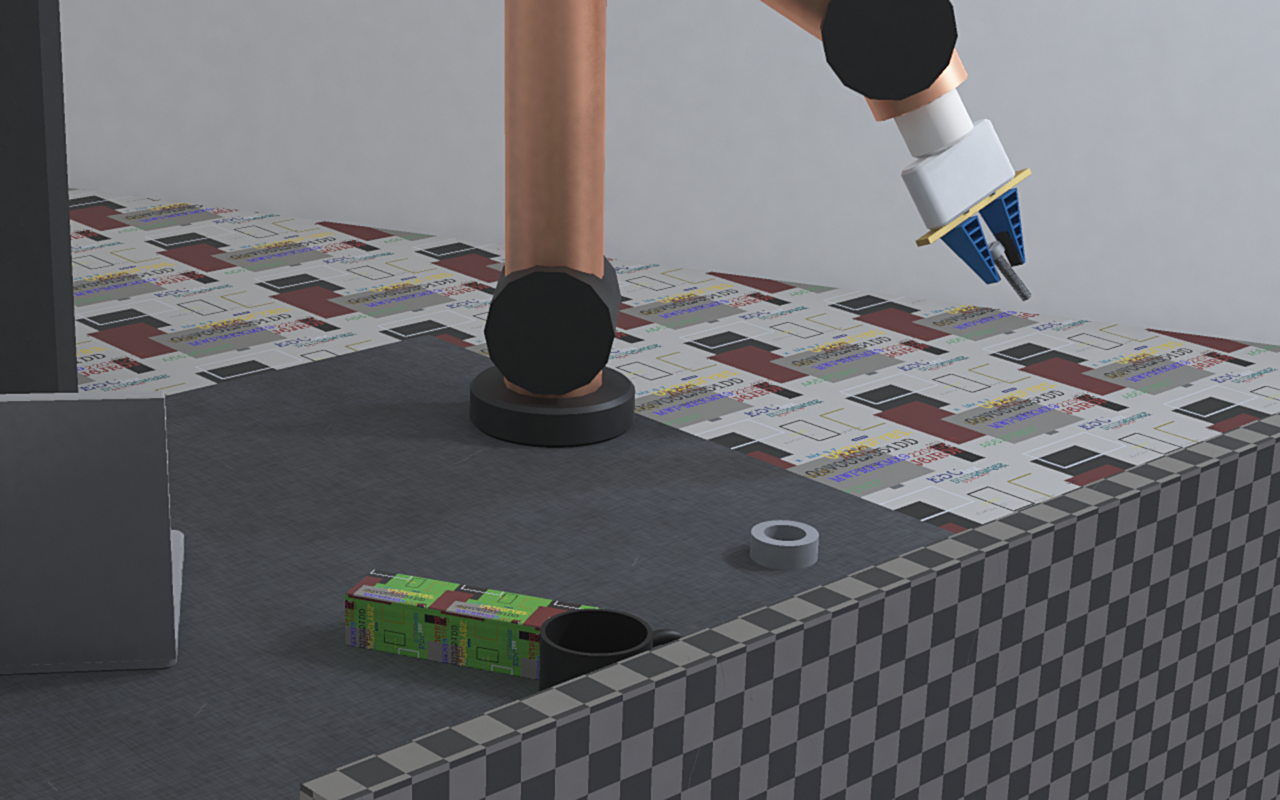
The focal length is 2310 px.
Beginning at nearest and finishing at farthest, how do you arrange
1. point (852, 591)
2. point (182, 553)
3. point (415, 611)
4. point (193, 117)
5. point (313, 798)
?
1. point (313, 798)
2. point (852, 591)
3. point (415, 611)
4. point (182, 553)
5. point (193, 117)

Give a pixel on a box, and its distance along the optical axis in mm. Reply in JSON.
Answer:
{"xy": [449, 622], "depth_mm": 1519}

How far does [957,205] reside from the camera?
6.219ft

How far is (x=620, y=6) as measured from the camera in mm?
4575

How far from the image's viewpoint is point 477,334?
4222 mm

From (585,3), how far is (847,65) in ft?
0.705

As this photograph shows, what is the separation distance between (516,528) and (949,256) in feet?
9.338

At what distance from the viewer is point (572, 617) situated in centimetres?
143.1

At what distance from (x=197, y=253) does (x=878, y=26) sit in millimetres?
3047

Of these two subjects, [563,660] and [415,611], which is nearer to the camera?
[563,660]

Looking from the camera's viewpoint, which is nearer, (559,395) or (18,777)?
(18,777)

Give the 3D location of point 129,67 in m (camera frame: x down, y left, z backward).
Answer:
(-0.722, 1.108, -5.011)

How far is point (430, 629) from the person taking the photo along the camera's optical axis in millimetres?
1525

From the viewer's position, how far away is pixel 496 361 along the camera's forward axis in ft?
6.278

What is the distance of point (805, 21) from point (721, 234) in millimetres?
2782

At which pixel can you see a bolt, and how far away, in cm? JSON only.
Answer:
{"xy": [1007, 270], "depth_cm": 193.0}

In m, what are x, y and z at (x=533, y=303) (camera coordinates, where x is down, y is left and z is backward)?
(-0.079, 0.087, -1.896)

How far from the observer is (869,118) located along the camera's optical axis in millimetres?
4465

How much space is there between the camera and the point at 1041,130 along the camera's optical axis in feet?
14.287
